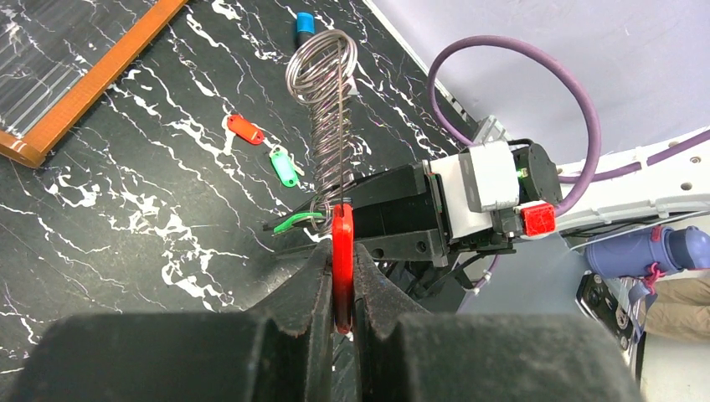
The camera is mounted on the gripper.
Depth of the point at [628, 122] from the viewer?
59.0 cm
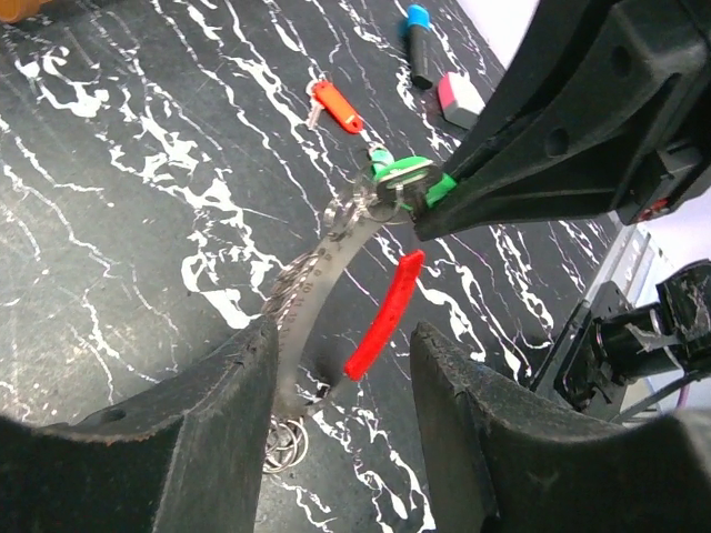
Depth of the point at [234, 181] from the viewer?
29.3 cm
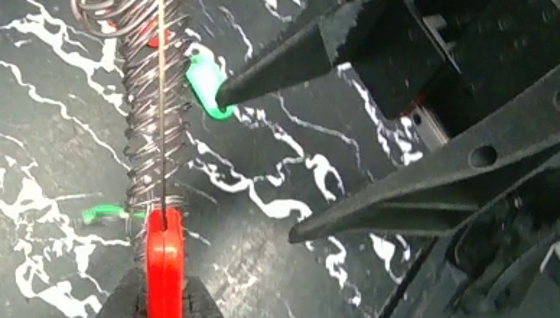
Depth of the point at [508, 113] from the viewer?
23.5 cm
